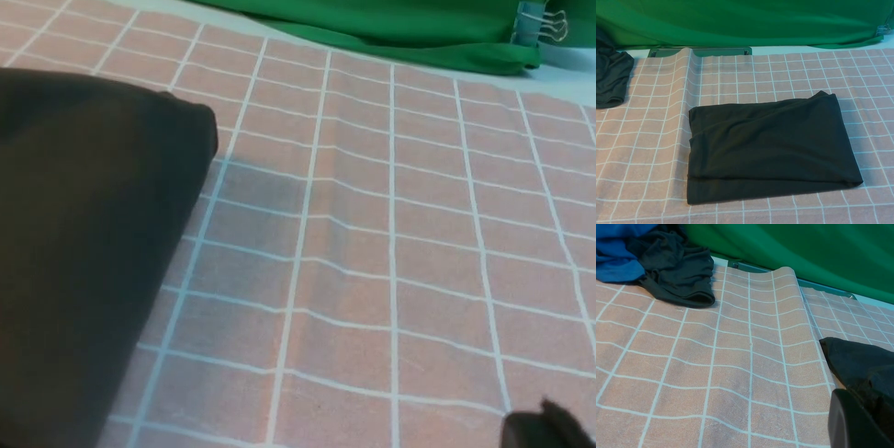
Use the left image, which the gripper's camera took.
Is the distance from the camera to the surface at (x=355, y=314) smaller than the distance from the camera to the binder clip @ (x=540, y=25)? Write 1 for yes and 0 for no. 1
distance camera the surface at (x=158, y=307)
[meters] 0.349
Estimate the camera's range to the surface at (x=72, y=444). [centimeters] 26.1
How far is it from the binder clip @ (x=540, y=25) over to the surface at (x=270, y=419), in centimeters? 47.5
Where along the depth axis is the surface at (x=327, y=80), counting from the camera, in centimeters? 56.4
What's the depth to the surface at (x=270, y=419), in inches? 12.2
